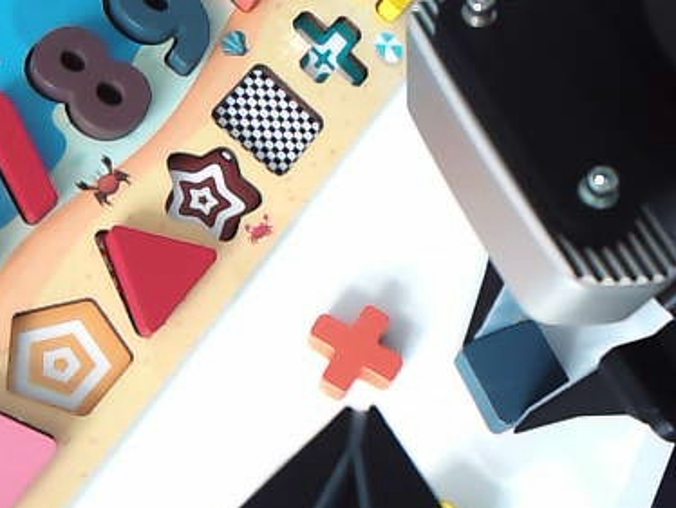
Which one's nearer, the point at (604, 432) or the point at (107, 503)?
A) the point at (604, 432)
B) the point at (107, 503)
B) the point at (107, 503)

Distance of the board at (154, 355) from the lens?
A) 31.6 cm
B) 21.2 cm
A) 31.6 cm

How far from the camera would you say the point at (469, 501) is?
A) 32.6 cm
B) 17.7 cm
A) 32.6 cm

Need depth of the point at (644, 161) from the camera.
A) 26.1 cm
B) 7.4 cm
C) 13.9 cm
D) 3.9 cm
C) 13.9 cm

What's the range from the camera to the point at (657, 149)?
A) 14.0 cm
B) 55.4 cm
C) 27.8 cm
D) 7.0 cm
A) 14.0 cm

